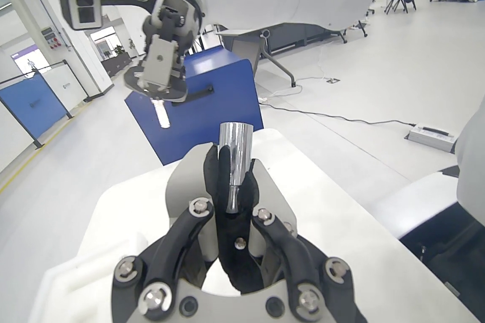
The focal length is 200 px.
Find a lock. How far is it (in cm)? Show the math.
Location: (234, 137)
Edge pixels: (230, 212), (237, 122)
Span in pixels = √((237 - 230)² + (212 - 122)²) = 90 px
Actual span ≈ 5.4 cm
Distance = focal length × actual span / span in pixels = 200 × 5.4 / 90 = 12.0 cm
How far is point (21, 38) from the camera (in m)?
4.08
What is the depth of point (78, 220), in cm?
153.6
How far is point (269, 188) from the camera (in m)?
0.11
